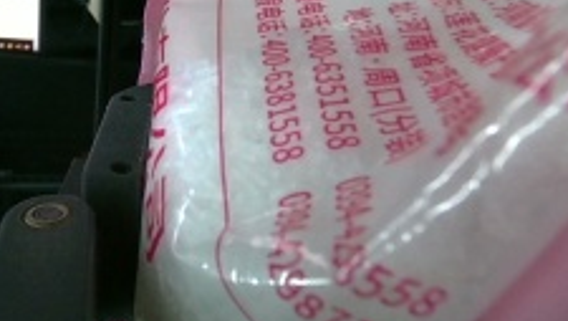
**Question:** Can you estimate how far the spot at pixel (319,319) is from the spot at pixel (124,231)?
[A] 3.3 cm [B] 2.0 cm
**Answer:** [A] 3.3 cm

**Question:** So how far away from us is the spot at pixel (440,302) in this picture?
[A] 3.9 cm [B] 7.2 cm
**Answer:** [B] 7.2 cm

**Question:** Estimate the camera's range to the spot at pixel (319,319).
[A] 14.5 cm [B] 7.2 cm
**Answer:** [B] 7.2 cm

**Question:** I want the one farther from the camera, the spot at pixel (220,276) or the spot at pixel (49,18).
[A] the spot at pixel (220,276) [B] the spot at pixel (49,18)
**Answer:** [B] the spot at pixel (49,18)

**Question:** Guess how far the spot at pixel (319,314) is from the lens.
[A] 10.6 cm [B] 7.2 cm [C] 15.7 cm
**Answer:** [B] 7.2 cm

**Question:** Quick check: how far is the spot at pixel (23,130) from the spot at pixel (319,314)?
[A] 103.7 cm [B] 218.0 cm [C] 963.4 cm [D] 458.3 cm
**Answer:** [B] 218.0 cm

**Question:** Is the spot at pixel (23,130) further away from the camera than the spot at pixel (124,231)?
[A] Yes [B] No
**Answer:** [A] Yes

